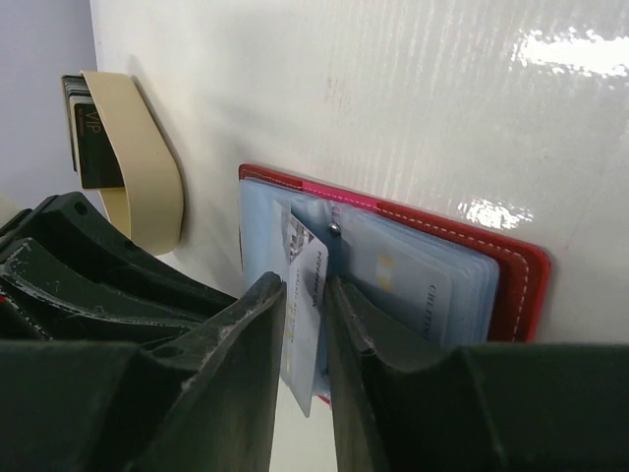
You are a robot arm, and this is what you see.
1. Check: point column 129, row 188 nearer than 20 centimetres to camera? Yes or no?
No.
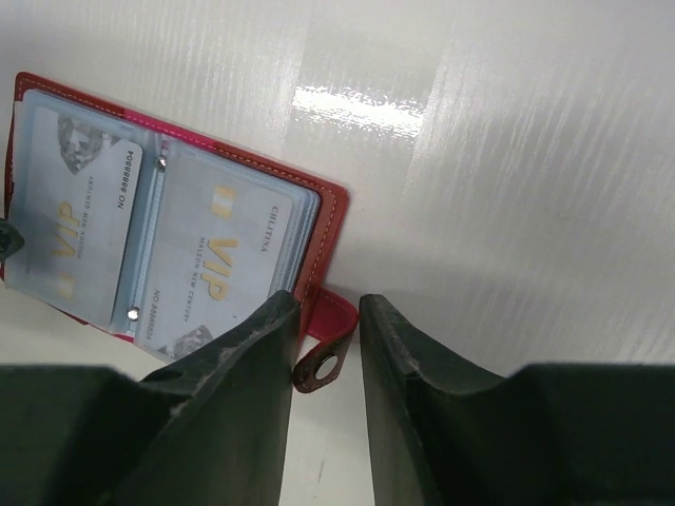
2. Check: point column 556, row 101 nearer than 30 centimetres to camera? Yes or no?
Yes.
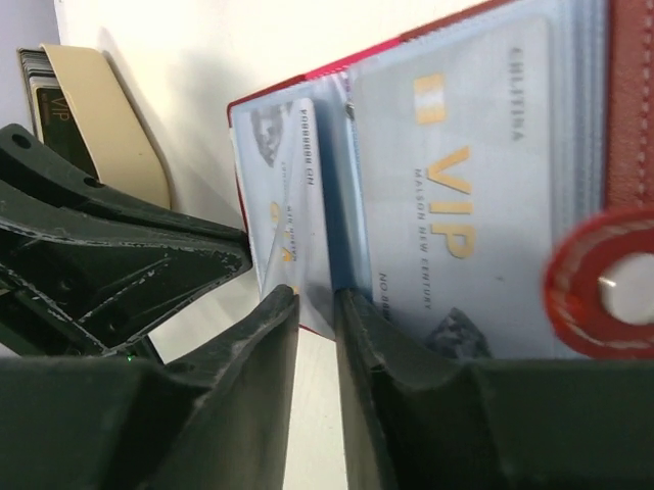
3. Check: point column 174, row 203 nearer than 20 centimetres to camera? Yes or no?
No.
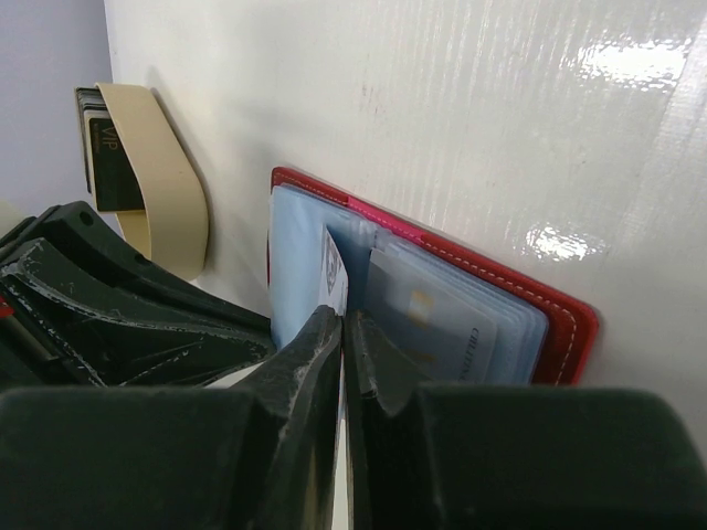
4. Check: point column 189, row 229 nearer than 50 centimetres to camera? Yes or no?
Yes.
